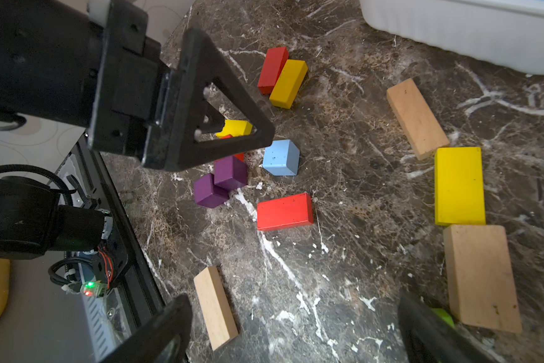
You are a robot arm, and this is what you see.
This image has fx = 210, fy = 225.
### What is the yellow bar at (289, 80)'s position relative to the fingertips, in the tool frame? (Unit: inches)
0.3in to the left, 3.1in up and 9.4in forward.

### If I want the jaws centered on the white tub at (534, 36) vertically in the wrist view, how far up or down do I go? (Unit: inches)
4.3in up.

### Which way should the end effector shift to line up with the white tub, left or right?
Right.

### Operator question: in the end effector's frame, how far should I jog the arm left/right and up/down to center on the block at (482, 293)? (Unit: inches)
4.7in to the right and 1.2in down.

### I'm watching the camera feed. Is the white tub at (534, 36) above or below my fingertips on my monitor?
Above.

